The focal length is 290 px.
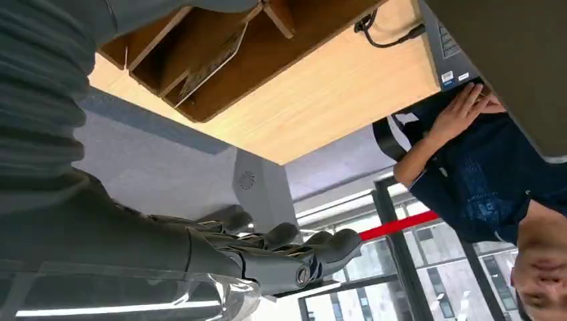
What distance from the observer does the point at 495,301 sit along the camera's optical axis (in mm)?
2664

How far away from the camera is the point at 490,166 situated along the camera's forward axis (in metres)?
0.810

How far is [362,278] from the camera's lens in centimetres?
358.9

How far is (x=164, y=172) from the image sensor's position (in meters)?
2.238

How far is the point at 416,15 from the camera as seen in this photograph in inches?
13.60

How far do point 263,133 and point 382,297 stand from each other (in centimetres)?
359.5

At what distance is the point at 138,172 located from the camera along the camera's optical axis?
214.5cm

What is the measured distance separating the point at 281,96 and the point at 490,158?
27.70 inches

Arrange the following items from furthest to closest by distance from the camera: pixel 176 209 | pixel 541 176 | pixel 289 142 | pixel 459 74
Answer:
pixel 176 209, pixel 541 176, pixel 289 142, pixel 459 74

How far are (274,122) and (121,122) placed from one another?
1423mm

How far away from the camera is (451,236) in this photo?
11.466 ft

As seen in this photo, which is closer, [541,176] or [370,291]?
[541,176]

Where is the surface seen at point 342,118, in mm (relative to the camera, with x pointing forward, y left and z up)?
(532, -106, 81)

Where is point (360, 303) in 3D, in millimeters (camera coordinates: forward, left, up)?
(3566, -949, -1754)

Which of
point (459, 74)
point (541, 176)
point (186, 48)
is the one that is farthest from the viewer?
point (541, 176)

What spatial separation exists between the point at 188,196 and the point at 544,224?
8.498 ft

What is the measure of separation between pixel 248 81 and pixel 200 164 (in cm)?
211.0

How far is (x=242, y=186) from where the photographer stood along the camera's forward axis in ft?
4.434

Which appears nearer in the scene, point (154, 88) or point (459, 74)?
point (154, 88)

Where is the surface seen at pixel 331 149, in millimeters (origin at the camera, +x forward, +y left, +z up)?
(2465, -401, 111)

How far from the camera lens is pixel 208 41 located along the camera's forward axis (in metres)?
0.190

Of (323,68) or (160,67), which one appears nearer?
(160,67)

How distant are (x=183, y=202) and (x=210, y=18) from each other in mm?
2896
